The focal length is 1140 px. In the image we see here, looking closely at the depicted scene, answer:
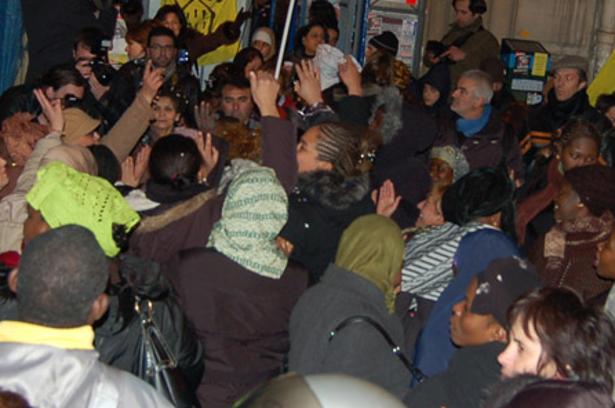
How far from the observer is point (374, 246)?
4144mm

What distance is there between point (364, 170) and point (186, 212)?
876mm

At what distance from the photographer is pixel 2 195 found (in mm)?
5286

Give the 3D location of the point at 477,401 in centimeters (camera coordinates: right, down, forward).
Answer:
(52, 60, 355)

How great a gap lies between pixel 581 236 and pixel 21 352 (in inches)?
123

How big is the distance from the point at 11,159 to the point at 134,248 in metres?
1.29

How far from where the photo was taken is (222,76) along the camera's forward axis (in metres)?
7.38

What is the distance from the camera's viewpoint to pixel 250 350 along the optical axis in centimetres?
427

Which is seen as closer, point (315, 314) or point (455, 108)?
point (315, 314)

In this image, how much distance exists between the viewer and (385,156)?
6.62m

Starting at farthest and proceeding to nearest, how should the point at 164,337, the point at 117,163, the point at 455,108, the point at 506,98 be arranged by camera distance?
1. the point at 506,98
2. the point at 455,108
3. the point at 117,163
4. the point at 164,337

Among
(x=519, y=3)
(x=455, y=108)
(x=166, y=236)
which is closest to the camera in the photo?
(x=166, y=236)

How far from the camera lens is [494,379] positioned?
3.56 metres

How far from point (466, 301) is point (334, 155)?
4.18 feet

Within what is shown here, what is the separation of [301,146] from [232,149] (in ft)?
3.34

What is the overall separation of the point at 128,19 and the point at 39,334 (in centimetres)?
722

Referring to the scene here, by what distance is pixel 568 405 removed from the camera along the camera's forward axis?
2.52 meters

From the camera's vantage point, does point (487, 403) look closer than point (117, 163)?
Yes

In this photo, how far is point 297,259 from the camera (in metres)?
4.96

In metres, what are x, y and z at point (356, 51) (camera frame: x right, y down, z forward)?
(0.51, -1.58, 11.76)

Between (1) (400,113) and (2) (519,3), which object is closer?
(1) (400,113)

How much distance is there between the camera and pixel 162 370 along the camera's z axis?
139 inches

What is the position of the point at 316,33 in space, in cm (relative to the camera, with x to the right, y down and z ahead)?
(7, -139, 928)
